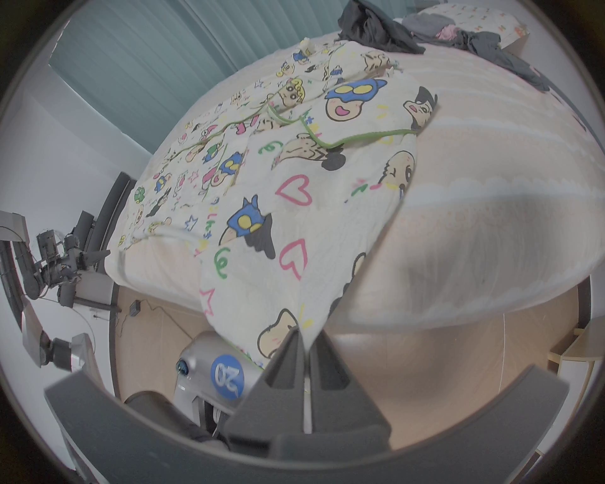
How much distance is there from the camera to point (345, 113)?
102 mm

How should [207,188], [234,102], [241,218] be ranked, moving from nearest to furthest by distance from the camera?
[241,218] → [207,188] → [234,102]

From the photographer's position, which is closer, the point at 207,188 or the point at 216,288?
the point at 216,288

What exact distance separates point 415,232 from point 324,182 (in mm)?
59

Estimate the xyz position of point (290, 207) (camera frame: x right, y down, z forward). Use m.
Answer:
(-0.007, -0.020, 0.094)

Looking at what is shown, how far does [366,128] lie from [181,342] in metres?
0.965

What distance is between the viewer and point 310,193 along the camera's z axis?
9.3 cm

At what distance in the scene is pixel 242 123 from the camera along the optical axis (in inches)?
7.46

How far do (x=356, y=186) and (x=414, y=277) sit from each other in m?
0.059

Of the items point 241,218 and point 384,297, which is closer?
point 384,297

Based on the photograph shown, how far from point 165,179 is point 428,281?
423 mm

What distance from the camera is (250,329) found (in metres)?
0.085

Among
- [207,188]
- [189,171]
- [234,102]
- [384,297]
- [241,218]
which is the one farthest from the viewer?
[234,102]

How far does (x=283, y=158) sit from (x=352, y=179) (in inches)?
2.26

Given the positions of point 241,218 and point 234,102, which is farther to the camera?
point 234,102

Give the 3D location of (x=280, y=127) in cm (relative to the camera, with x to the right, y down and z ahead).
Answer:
(-2.1, -11.3, 13.9)

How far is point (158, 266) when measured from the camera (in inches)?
7.02

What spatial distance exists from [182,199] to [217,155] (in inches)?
2.97

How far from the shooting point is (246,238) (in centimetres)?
10.3

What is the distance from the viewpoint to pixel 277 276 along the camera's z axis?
0.089 meters

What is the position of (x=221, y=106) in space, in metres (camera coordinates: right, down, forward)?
(-0.216, -0.364, 0.331)

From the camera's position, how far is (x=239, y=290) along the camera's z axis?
0.093 meters

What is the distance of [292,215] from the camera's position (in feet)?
0.304
